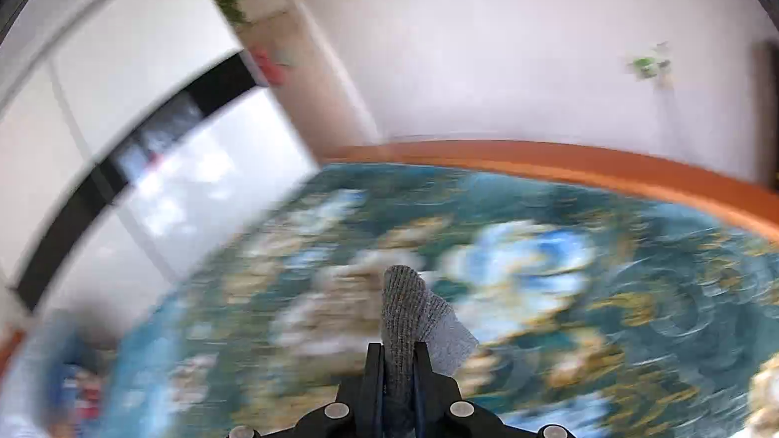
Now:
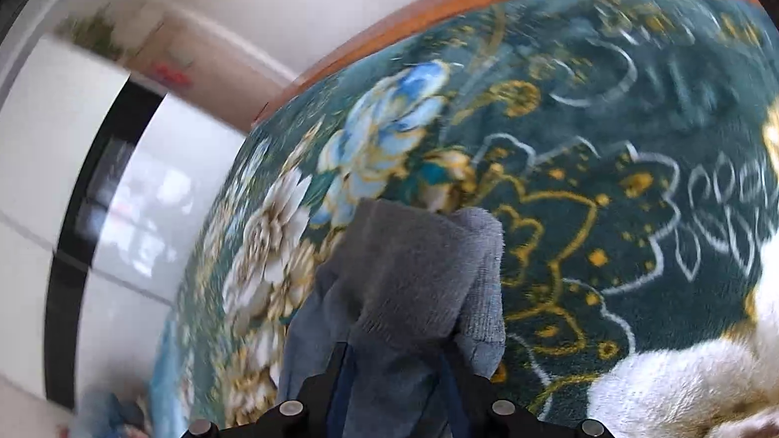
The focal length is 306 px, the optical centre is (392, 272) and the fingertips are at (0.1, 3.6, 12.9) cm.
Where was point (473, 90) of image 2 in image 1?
[610, 286]
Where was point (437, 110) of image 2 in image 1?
[581, 287]
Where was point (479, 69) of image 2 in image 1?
[615, 268]
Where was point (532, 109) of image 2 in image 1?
[644, 322]
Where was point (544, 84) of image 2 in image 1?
[656, 307]
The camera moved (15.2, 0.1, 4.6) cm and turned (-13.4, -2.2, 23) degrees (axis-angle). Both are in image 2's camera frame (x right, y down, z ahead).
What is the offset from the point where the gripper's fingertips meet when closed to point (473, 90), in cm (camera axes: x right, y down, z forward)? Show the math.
Match in image 1: (610, 286)
Lens distortion: too large to triangulate
Estimated depth ≈ 19.4 cm
Right of the camera ≈ 6.0 cm
Down from the camera ≈ -13.6 cm
Offset = (right, down, depth) − fingertips = (6.0, -13.6, 19.4) − (0.1, 3.6, 12.9) = (5.9, -17.2, 6.5) cm
Between the fingers? no
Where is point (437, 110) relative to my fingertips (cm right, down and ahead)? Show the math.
Match in image 1: (581, 287)
Lens distortion: too large to triangulate
Estimated depth ≈ 21.7 cm
Right of the camera ≈ 3.6 cm
Down from the camera ≈ -12.8 cm
Offset = (right, down, depth) − fingertips = (3.6, -12.8, 21.7) − (0.1, 3.6, 12.9) = (3.5, -16.4, 8.8) cm
Between the fingers? no
